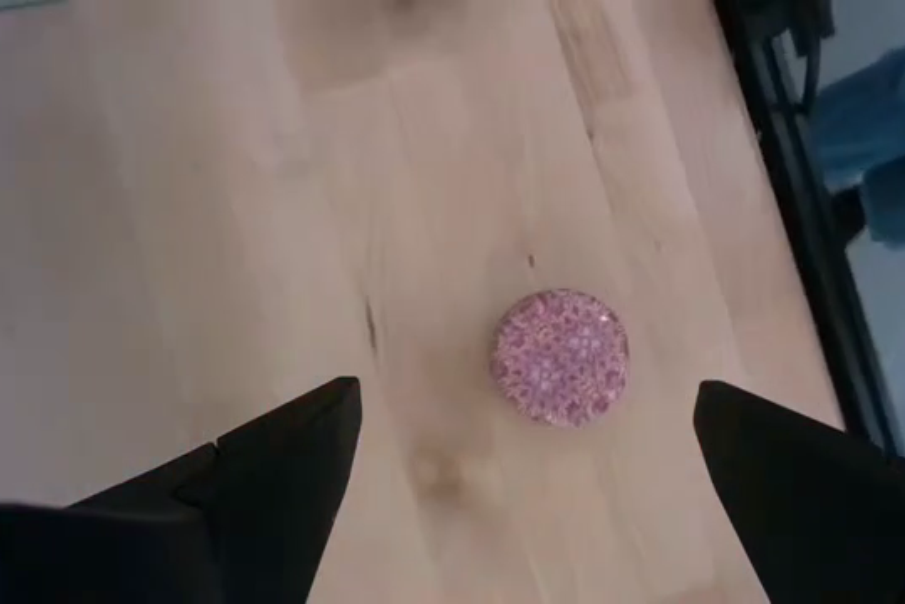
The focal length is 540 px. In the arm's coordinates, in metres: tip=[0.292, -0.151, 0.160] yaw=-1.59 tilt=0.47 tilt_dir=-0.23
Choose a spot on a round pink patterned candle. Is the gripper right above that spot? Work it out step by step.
Round pink patterned candle: at (558, 366)
Where the gripper would land: (461, 382)
Offset right in the picture ~ 0.042 m
Offset up in the picture ~ 0.008 m
Picture right, in the arm's axes = (cos(yaw), sin(yaw)) = (cos(-1.59), sin(-1.59)) = (-0.019, -1.000)
Picture up, in the arm's axes = (-sin(yaw), cos(yaw)) = (1.000, -0.019)
Move = offset right * picture right + offset up * picture up = 0.042 * (-0.019, -1.000) + 0.008 * (1.000, -0.019) = (0.007, -0.042) m
Target = tip + move = (0.292, -0.151) + (0.007, -0.042) = (0.299, -0.193) m
Length of the move = sqrt(0.007**2 + (-0.042)**2) = 0.043 m
Lined up (within 0.02 m)? 0.043 >= 0.02, so no
